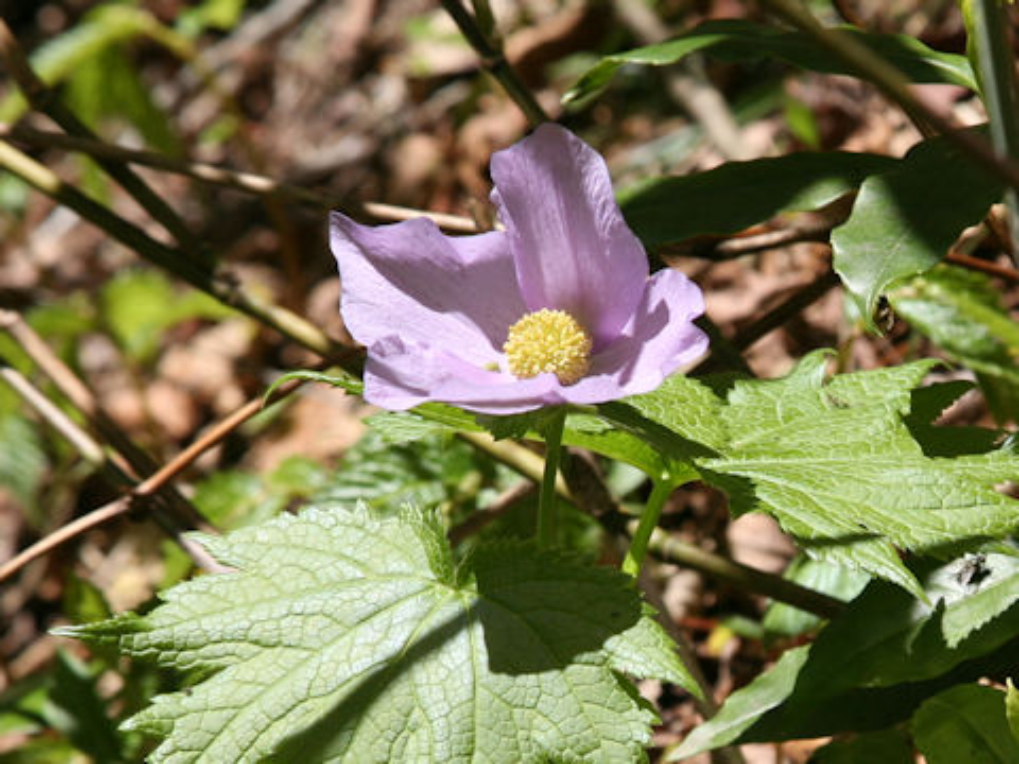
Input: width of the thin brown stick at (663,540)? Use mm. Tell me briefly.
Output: Maybe 5 mm.
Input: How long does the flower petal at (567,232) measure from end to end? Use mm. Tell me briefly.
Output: My estimate is 43 mm.
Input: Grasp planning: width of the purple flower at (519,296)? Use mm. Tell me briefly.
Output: Around 70 mm, I'd say.
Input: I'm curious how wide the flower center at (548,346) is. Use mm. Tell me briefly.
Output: Looks like 17 mm.
